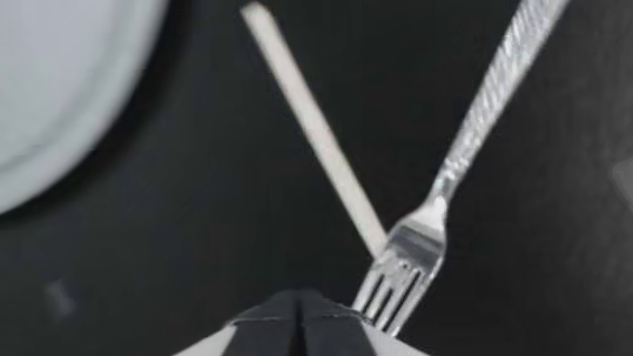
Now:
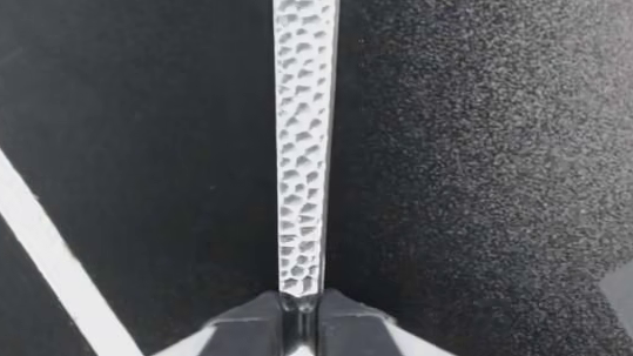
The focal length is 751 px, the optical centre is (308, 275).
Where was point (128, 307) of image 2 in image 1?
[360, 172]
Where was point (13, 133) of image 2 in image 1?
[313, 83]
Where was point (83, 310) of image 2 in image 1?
[337, 174]
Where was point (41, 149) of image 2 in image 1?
[326, 91]
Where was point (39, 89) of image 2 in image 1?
[329, 62]
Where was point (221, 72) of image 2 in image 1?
[420, 56]
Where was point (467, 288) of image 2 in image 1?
[536, 167]
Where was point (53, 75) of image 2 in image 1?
[337, 56]
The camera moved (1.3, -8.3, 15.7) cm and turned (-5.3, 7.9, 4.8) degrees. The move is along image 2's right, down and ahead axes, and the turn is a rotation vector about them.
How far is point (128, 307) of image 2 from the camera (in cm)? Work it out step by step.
In image 1: (360, 172)
Lens distortion: small
Without the rotation = (360, 172) rotated by (5.3, -7.9, -4.8) degrees = (244, 100)
Disparity in y = 100 − 307 = -207 px
Pixels from centre = 100 − 275 = -175 px
Depth = (focal length × move down − pixels from centre × move ahead) / disparity = (751 × (-8.3) − (-175) × 15.7) / (-207) = (-6233.3 − (-2747.5)) / (-207) = -3485.8 / (-207) = 16.8 cm
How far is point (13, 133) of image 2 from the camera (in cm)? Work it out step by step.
In image 1: (313, 83)
Lens distortion: small
Without the rotation = (313, 83) rotated by (5.3, -7.9, -4.8) degrees = (188, 9)
Disparity in x = 188 − 13 = 175 px
Pixels from centre = 188 − 308 = -120 px
Depth = (focal length × move right − pixels from centre × move ahead) / disparity = (751 × 1.3 − (-120) × 15.7) / 175 = (976.3 − (-1884)) / 175 = 2860.3 / 175 = 16.3 cm
